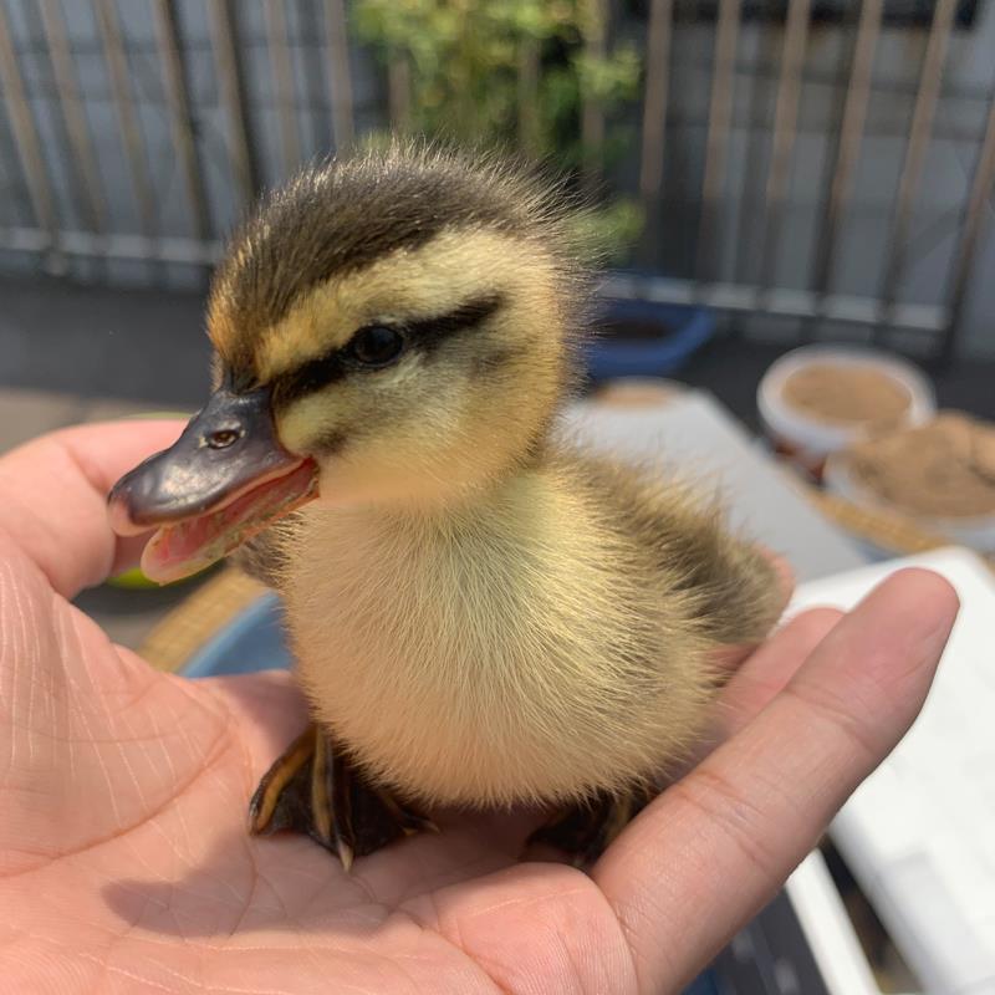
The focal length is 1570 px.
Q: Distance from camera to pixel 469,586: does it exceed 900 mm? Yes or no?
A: No.
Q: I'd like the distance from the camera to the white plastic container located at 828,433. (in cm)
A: 103.0
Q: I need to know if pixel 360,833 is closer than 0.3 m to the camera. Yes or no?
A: No.
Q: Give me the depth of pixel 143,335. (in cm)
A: 133.6
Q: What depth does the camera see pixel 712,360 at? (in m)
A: 1.283
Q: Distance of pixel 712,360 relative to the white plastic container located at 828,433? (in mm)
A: 266
